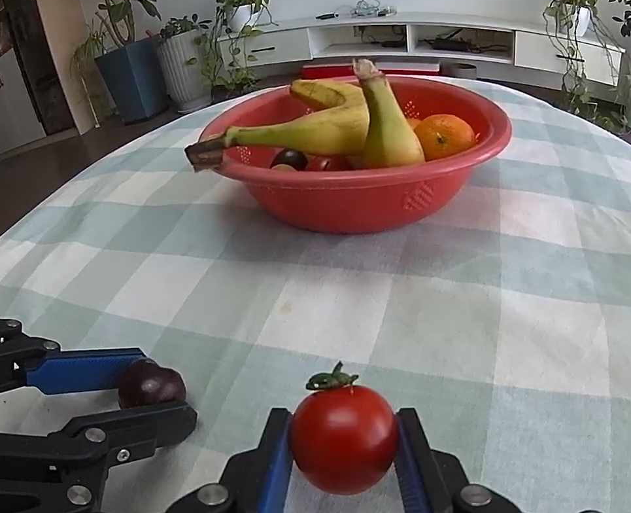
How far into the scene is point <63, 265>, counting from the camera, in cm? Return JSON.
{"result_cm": 26.3}
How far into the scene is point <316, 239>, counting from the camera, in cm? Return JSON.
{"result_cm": 23.3}
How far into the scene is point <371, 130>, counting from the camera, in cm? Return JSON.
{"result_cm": 18.3}
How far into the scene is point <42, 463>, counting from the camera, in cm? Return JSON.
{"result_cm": 8.3}
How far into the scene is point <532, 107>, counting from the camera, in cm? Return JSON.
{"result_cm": 39.0}
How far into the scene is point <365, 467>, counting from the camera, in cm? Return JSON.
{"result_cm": 9.4}
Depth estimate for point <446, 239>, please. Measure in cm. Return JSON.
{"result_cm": 21.7}
